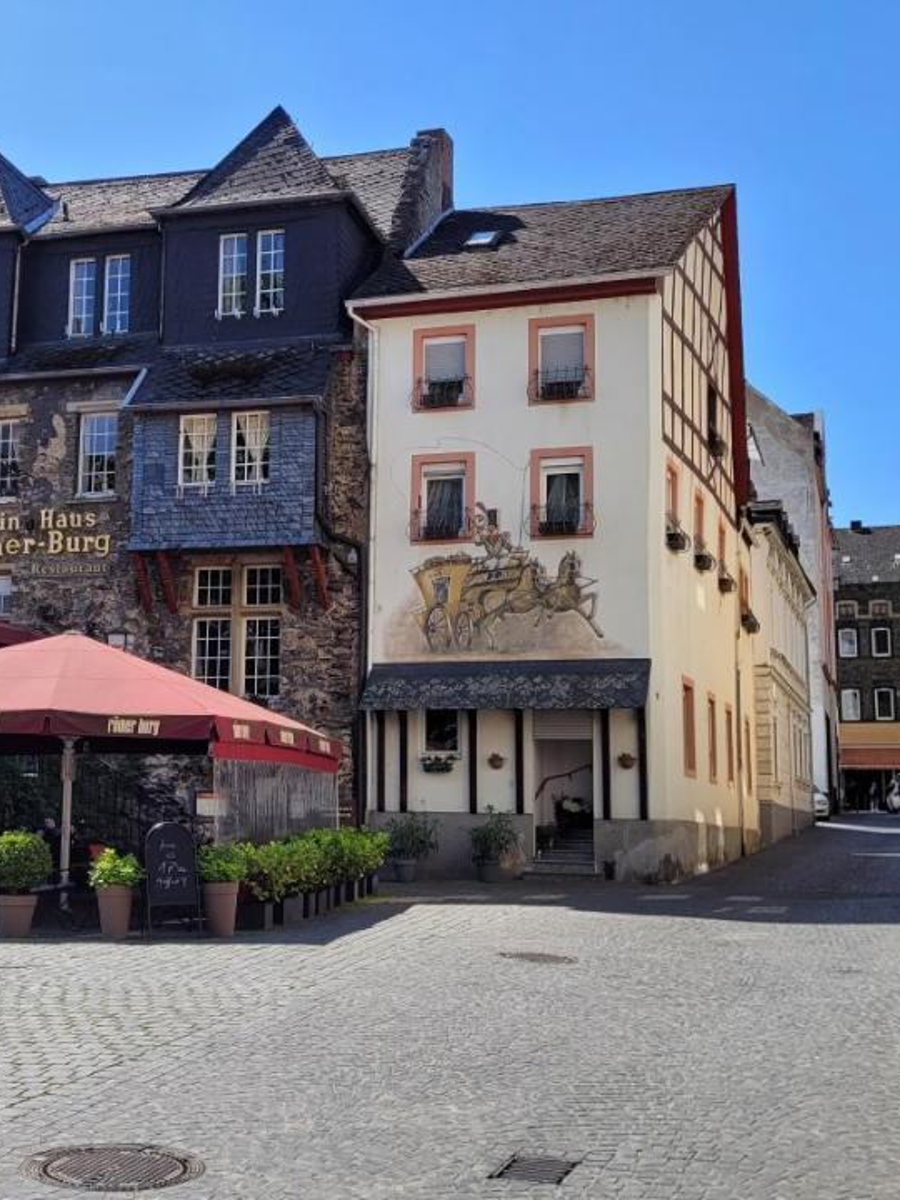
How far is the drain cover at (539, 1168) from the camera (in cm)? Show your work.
Edge pixels: (489, 1178), (578, 1162)
Real size ≈ 38.9 cm
Size in pixels = √((578 − 489)² + (1178 − 1162)²) = 90 px
Focal length ≈ 1650 px
Depth = focal length × real size / size in pixels = 1650 × 38.9 / 90 = 713.2 cm
